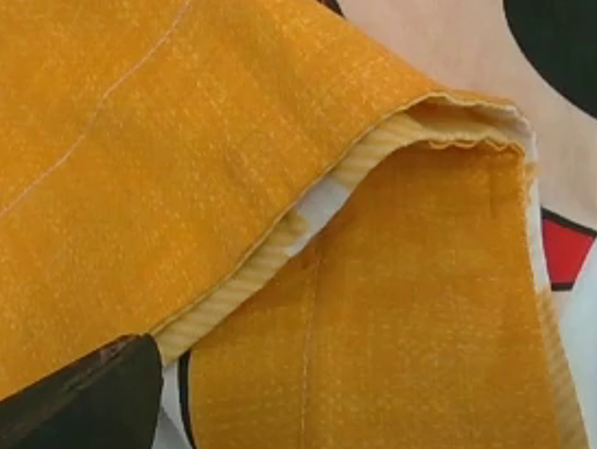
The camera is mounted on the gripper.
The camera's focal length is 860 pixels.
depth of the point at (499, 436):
5.9 inches
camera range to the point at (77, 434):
4.7 inches
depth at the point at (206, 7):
6.8 inches
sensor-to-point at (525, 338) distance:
6.2 inches
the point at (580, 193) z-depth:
7.5 inches
